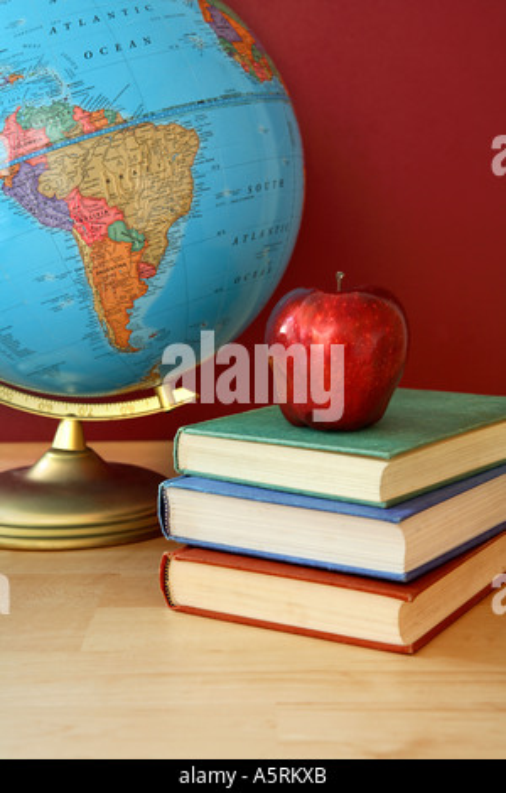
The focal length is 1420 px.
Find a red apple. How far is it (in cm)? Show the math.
Pixel: (358, 360)
Endpoints: (316, 427), (360, 287)
Size in the image = √((360 − 316)² + (427 − 287)²) = 147 px
Real size ≈ 8.0 cm
Depth = focal length × real size / size in the image = 1420 × 8.0 / 147 = 77.3 cm
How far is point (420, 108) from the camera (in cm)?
110.5
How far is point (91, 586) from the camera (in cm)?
82.8
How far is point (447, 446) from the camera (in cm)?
76.9
